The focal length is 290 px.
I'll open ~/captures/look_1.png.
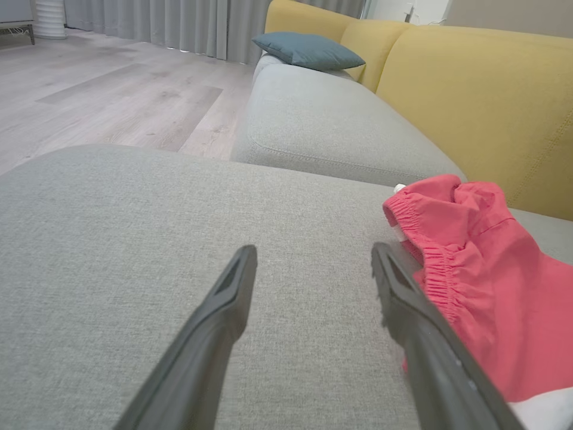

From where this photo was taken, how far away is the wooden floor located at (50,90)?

approx. 157 centimeters

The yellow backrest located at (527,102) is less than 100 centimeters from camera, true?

yes

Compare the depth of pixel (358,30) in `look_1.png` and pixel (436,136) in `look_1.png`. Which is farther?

pixel (358,30) in `look_1.png`

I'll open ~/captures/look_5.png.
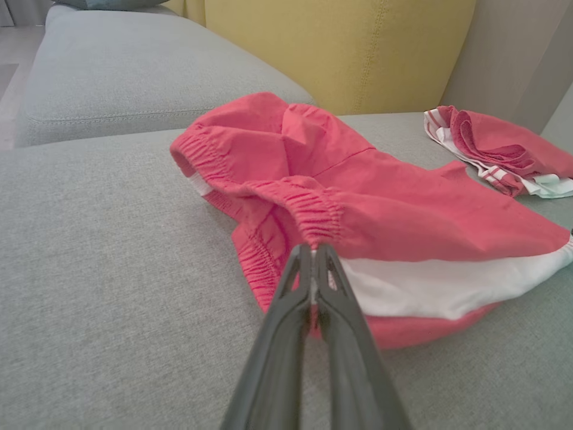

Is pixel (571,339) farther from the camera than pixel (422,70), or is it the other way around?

pixel (422,70)

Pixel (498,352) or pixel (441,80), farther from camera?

pixel (441,80)

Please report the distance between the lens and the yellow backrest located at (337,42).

approx. 63 centimeters

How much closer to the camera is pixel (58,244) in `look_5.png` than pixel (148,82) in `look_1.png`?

181 centimeters

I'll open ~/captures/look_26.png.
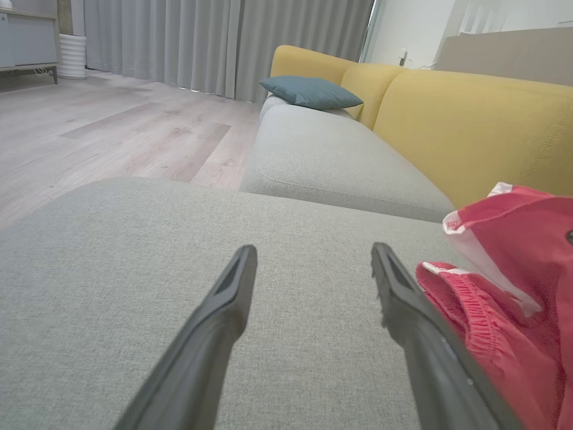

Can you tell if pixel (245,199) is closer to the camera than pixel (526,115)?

yes

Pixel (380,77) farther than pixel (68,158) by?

approx. 35 centimeters

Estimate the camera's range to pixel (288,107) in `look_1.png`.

approx. 76 centimeters

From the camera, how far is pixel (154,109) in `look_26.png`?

approx. 241 centimeters

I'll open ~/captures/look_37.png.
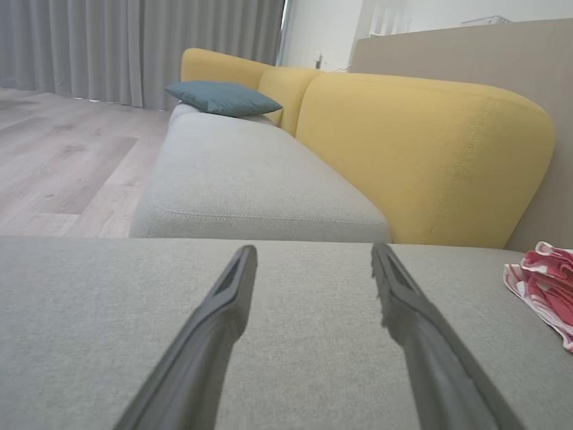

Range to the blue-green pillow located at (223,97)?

approx. 157 centimeters

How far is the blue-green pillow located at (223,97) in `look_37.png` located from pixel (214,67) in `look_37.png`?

approx. 122 centimeters

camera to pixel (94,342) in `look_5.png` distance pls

approx. 15 centimeters

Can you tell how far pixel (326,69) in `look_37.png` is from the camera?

approx. 207 centimeters

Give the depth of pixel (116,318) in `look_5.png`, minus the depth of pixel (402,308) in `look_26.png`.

9 centimeters

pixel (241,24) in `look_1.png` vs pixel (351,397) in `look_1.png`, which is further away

pixel (241,24) in `look_1.png`

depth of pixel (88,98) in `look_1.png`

approx. 158 centimeters

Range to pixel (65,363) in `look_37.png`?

approx. 21 centimeters

